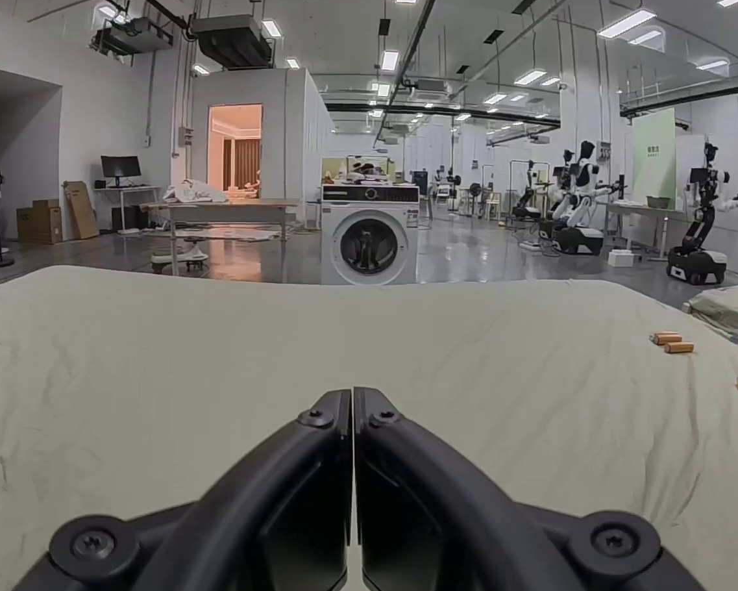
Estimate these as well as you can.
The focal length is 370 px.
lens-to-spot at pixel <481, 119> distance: 7.45 m
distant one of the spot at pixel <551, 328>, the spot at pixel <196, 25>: the spot at pixel <196, 25>
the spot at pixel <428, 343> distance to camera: 0.70 m
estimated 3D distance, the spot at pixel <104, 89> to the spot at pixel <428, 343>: 6.79 m
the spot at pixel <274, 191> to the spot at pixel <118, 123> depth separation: 1.80 m
